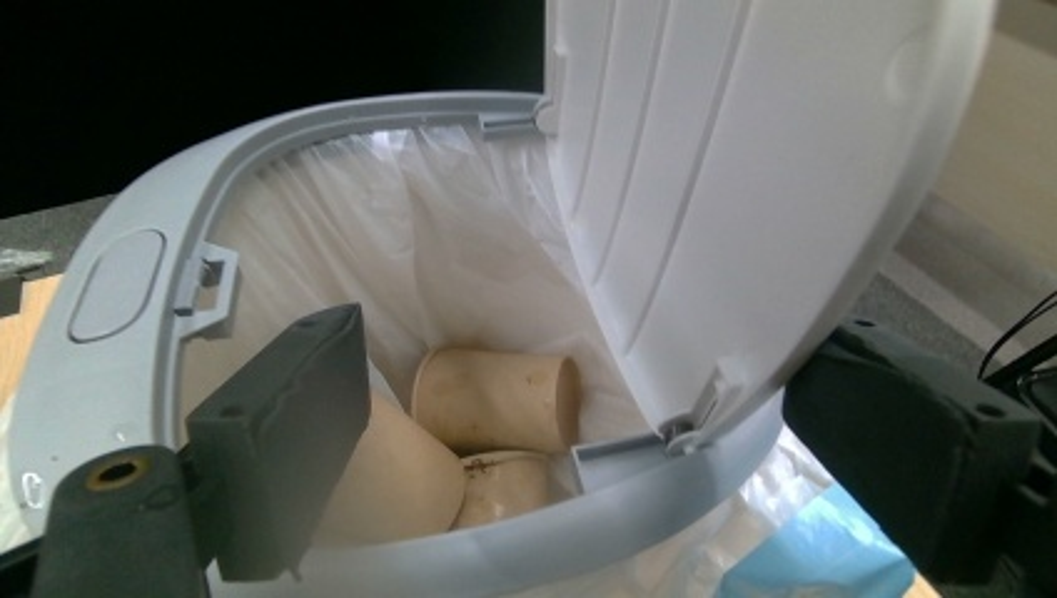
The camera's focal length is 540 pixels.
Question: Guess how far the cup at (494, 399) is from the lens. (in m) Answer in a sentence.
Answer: The depth of the cup at (494, 399) is 0.299 m.

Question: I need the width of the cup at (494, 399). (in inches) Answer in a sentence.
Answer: Width-wise, the cup at (494, 399) comes in at 2.1 in.

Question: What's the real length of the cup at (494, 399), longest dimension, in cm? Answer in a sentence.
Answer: Judging from the image, the cup at (494, 399) is about 9.4 cm long.

